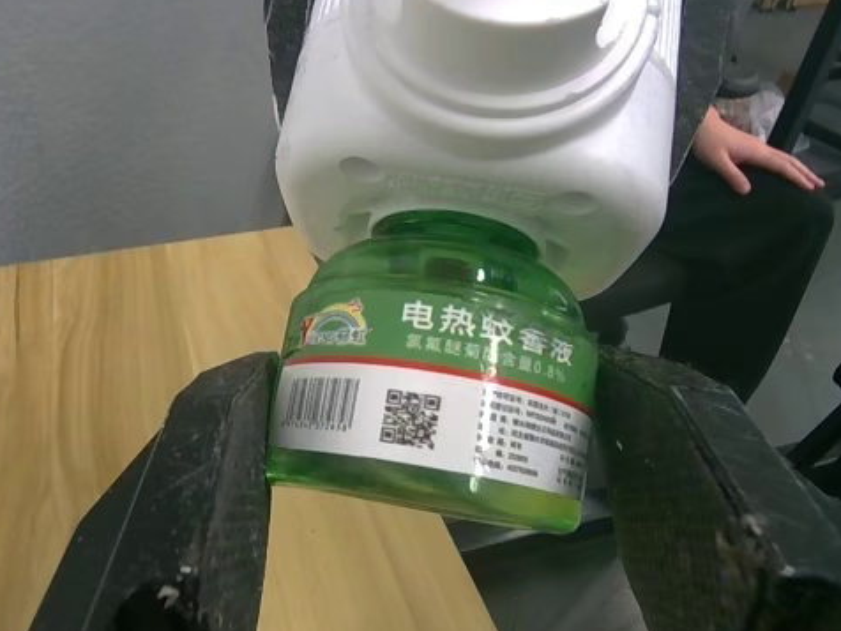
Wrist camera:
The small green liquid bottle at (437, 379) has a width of four centimetres.
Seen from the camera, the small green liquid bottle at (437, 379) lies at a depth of eight centimetres.
